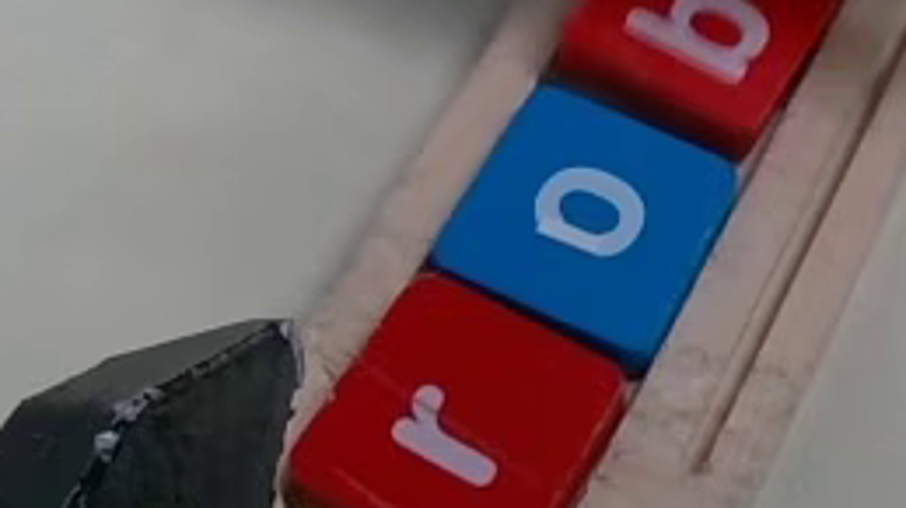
Judging by the image, how wide do you think the blue block at x=589, y=222 is in m? 0.031
